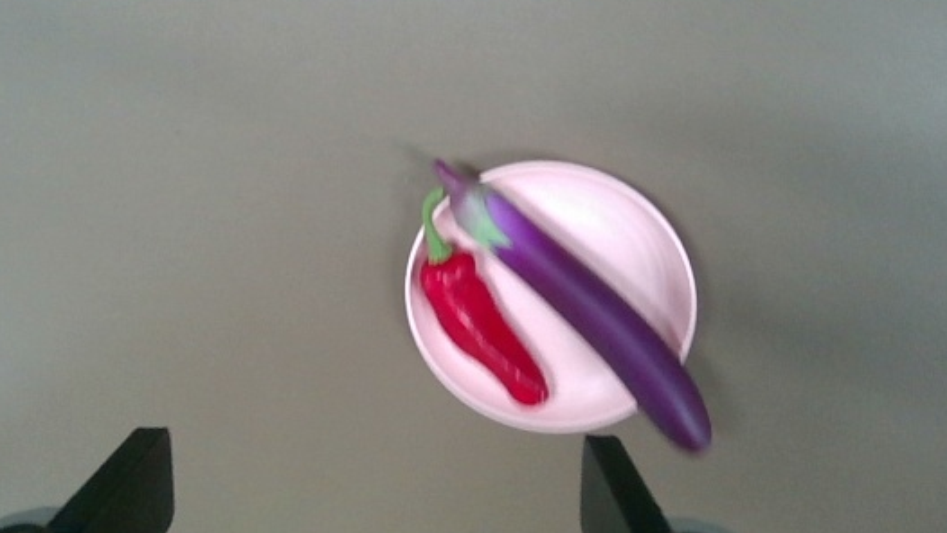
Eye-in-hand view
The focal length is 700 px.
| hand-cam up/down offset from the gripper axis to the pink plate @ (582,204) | 1.5 inches up. |
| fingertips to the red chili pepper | 12.7 inches. |
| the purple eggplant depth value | 17.4 inches. |
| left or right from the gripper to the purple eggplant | Right. |
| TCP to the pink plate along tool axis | 12.6 inches. |
